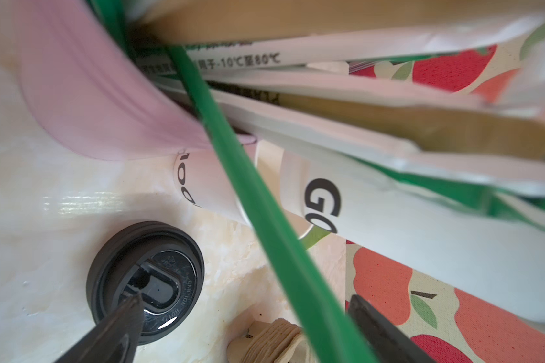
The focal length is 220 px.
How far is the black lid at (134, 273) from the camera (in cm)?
17.6
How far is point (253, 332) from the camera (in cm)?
28.8
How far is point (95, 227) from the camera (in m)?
0.177
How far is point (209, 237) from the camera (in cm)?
25.5
